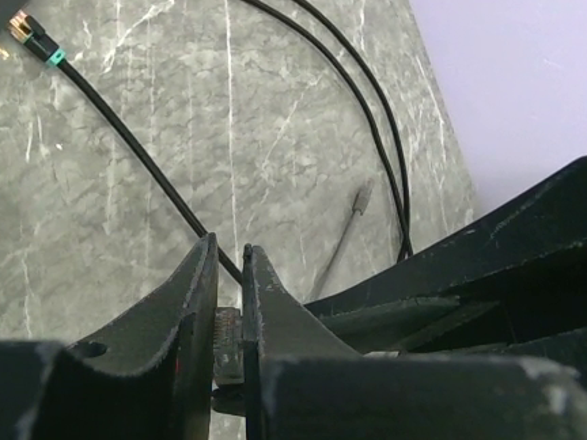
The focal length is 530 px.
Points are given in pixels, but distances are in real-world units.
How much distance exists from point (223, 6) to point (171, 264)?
0.774 ft

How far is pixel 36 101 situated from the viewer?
30.1cm

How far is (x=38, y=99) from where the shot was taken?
0.30 metres

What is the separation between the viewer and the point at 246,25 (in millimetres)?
464

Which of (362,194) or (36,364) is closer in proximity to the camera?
(36,364)

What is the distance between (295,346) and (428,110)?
2.230 feet

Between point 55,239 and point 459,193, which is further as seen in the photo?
point 459,193

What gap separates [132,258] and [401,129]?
0.41m

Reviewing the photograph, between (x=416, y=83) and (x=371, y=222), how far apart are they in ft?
0.84

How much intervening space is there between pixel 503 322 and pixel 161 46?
1.035ft

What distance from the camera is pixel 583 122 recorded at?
68.6cm

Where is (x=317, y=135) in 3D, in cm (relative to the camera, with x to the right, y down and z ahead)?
(2.2, -8.2, 50.9)

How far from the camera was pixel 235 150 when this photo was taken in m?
0.42

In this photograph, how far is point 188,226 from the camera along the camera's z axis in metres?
0.37

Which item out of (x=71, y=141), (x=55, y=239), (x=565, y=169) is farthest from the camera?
(x=71, y=141)

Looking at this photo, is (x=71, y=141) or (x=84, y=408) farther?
(x=71, y=141)

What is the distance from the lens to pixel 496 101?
0.74m

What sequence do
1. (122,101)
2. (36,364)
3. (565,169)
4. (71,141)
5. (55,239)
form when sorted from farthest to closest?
(122,101), (71,141), (55,239), (565,169), (36,364)

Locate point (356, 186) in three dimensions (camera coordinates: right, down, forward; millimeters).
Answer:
(63, -34, 540)

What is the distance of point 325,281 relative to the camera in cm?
46.9

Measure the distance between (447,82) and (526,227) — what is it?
0.68 metres

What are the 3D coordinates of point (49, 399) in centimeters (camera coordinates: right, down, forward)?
(-1.5, 1.1, 3.2)

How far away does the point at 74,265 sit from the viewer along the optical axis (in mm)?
300
